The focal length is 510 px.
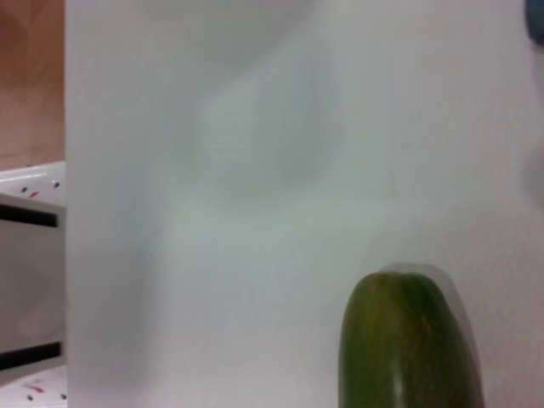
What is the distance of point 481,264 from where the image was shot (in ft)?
0.665

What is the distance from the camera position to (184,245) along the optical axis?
0.253 metres

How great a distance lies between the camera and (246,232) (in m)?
0.241

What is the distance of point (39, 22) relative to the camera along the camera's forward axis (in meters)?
1.234

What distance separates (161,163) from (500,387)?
7.08 inches

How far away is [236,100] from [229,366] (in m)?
0.126

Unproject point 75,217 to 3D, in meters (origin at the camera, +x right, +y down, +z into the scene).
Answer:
(-0.108, 0.006, 0.277)

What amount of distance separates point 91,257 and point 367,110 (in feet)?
0.529

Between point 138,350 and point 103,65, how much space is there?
14.8 centimetres

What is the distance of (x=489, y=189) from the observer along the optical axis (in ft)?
0.665

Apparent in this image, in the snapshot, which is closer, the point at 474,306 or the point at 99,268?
the point at 474,306

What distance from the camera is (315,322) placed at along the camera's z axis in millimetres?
227

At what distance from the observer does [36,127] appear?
123.7 cm

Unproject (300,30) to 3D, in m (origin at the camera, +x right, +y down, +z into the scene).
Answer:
(0.010, -0.080, 0.235)

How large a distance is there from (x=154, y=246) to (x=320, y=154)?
0.318ft

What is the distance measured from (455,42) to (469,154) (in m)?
0.046

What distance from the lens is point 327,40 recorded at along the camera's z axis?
23.1 centimetres

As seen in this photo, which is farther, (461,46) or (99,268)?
(99,268)

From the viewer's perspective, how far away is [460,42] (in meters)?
0.209

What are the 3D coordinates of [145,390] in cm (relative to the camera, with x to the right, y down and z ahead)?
(-6.6, 9.2, 26.0)

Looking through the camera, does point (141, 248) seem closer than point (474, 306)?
No
